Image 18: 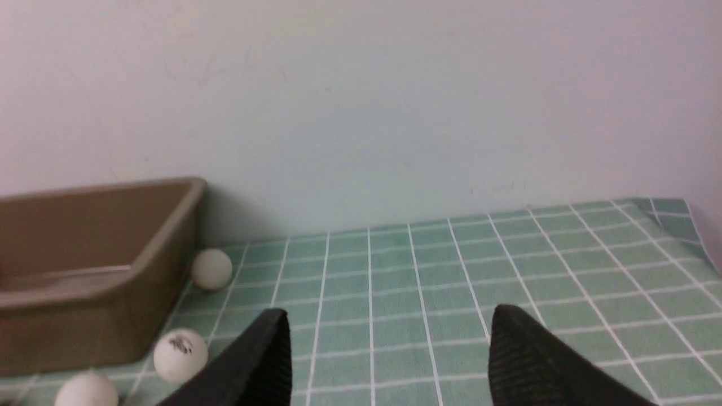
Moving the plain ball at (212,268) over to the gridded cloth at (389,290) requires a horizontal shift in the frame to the right.
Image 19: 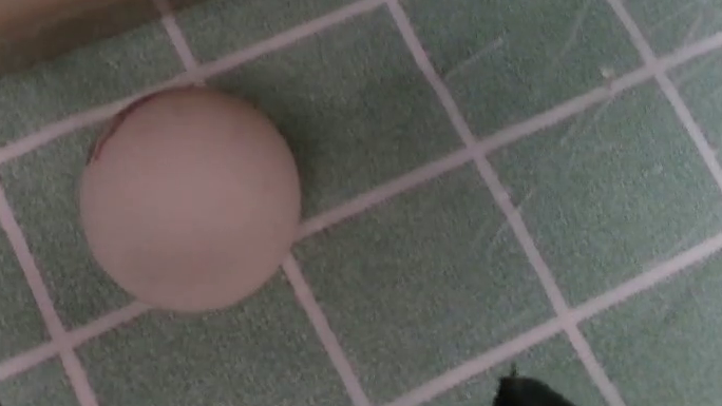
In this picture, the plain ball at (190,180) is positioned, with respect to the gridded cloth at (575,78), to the left.
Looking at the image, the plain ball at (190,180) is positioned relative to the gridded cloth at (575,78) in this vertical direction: down.
